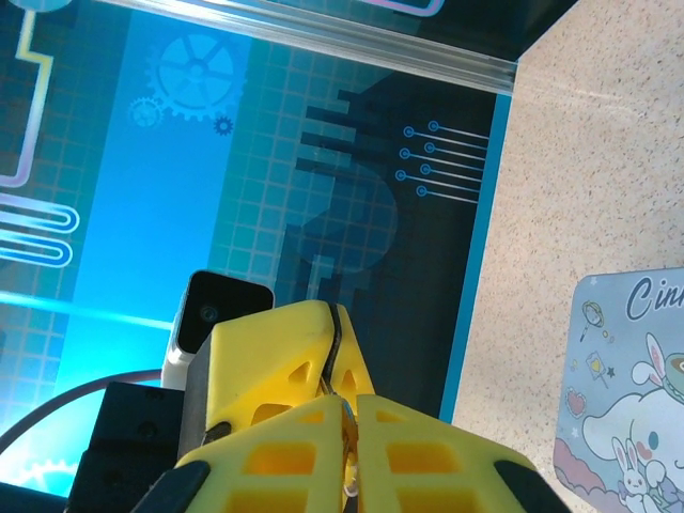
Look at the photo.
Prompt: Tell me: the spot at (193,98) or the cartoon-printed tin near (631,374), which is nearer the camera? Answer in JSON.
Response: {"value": "cartoon-printed tin near (631,374)"}

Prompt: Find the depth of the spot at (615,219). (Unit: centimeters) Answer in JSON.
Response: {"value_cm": 35.4}

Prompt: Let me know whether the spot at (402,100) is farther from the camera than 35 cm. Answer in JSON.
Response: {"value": true}

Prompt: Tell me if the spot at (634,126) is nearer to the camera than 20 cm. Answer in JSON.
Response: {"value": false}

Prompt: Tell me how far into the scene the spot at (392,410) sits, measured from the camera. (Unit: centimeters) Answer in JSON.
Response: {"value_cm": 8.2}

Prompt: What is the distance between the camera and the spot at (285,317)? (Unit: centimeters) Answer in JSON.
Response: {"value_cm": 11.5}

